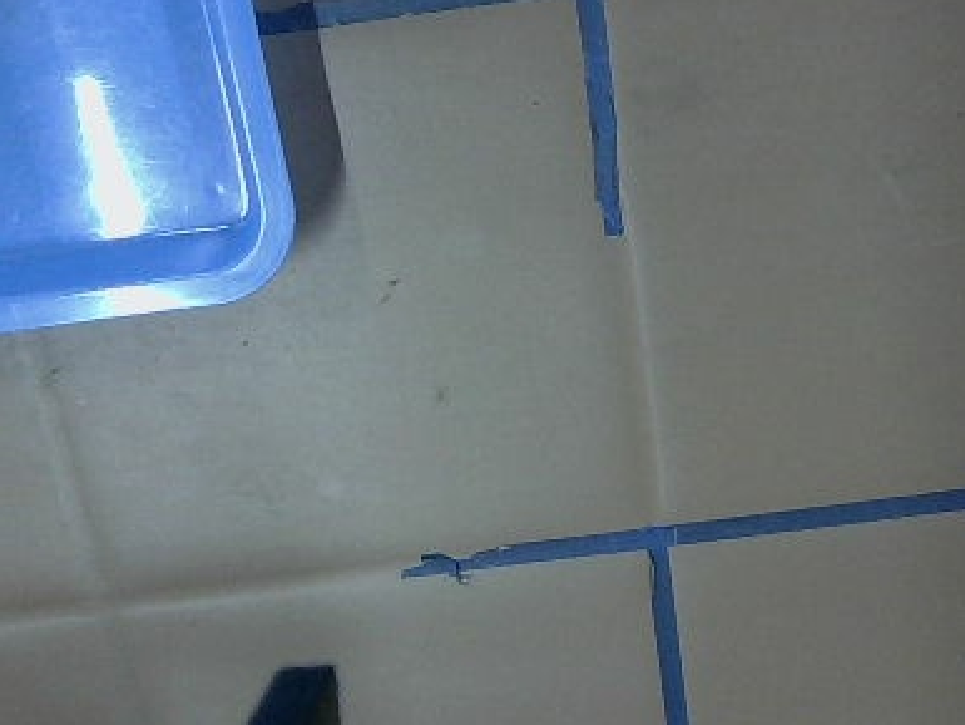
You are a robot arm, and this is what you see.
1. Hey, is the blue tray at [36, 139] within 28 inches of your fingertips right now? (Y/N)
Y.
